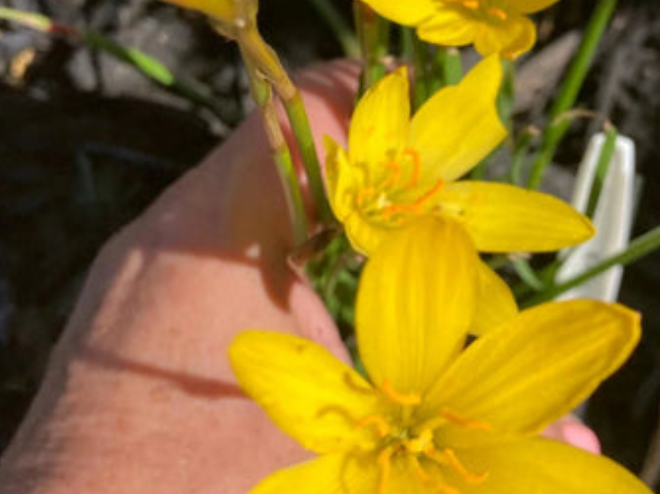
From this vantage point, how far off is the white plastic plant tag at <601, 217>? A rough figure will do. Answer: around 16 inches
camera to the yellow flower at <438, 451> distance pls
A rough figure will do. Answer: around 12 inches
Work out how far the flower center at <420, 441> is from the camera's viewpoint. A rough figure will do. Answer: around 11 inches
